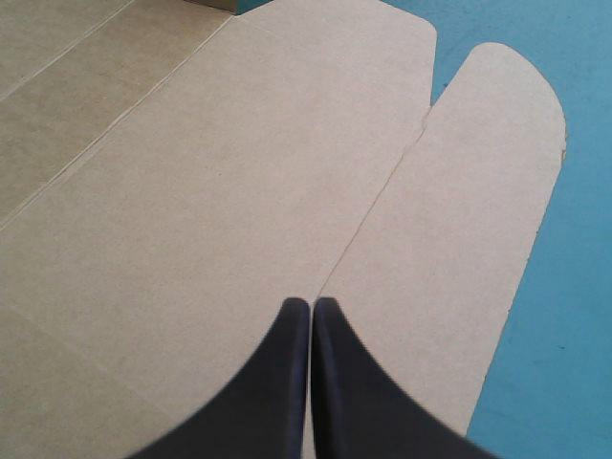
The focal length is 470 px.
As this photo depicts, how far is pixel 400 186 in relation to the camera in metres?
0.32

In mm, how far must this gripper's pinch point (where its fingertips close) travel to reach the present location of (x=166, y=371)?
159

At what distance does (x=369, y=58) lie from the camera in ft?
1.30

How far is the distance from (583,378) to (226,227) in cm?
22.1

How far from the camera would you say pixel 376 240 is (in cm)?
30.0

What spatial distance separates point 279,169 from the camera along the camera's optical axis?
328 millimetres

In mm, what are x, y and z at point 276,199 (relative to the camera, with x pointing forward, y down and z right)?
(315, -5, -19)

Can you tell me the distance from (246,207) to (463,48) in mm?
241

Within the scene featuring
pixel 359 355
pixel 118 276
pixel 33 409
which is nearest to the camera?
pixel 359 355

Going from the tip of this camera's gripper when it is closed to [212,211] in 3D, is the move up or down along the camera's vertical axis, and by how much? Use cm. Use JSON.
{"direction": "up", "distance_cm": 2.9}

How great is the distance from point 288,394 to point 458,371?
0.686ft

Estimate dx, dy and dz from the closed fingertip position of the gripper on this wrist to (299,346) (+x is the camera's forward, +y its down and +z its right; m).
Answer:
(-0.030, -0.005, -0.002)

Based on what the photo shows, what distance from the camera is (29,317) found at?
0.27 metres

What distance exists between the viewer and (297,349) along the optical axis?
0.09 metres

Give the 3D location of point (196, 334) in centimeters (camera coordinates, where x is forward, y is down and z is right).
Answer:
(26.3, 7.0, -6.0)

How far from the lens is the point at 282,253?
0.29m

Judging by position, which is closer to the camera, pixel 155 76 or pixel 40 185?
pixel 40 185

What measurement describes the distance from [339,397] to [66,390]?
0.22 metres

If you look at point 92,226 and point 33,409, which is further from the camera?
point 92,226

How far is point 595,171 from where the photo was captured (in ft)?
1.10

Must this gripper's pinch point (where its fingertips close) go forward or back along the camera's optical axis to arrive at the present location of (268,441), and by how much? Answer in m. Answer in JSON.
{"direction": "back", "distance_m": 0.060}

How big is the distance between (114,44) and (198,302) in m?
0.24

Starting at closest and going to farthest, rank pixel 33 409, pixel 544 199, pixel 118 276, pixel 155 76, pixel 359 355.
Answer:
pixel 359 355 < pixel 33 409 < pixel 118 276 < pixel 544 199 < pixel 155 76

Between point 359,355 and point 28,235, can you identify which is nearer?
point 359,355

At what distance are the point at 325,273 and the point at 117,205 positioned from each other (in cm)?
14.2

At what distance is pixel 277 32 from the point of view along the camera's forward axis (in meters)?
0.41

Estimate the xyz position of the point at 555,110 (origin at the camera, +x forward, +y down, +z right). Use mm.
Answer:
(369, -75, 193)
